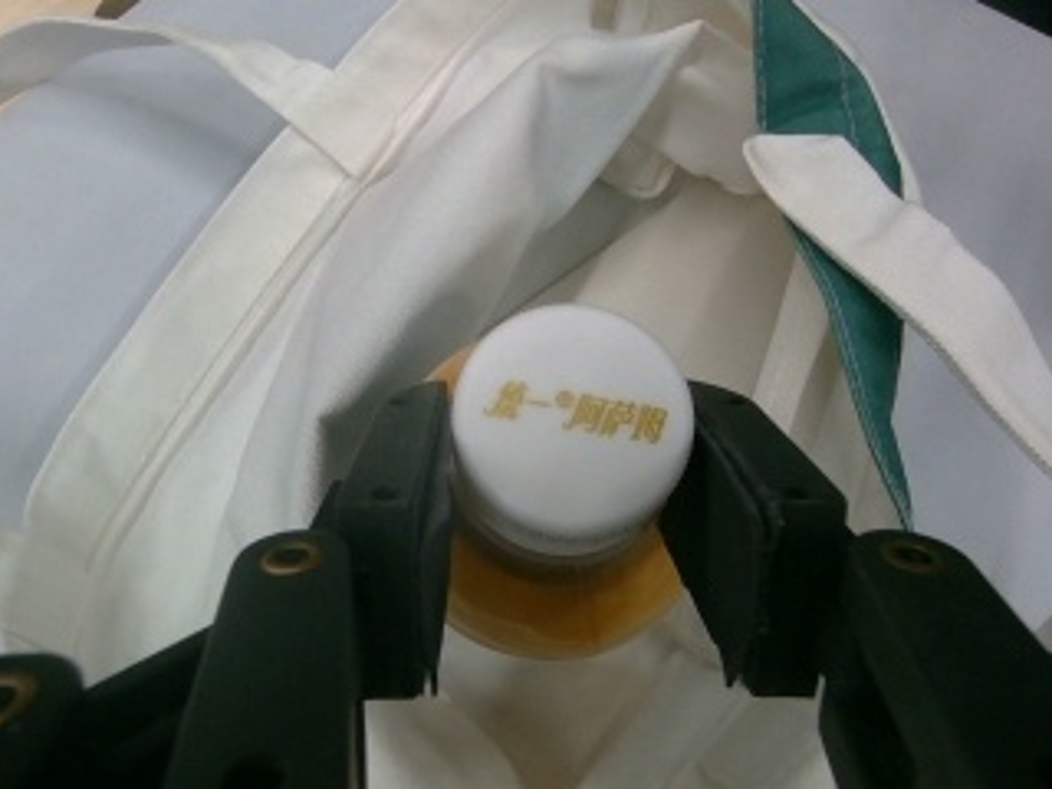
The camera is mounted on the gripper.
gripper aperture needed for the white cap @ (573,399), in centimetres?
Looks like 3.0 centimetres.
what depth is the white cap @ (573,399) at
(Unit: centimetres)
9.1 centimetres from the camera.
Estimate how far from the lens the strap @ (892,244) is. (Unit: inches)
Maybe 6.8 inches.
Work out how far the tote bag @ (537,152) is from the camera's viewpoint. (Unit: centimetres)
Roughly 20.0 centimetres from the viewpoint.
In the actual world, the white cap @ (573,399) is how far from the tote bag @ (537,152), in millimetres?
129 millimetres
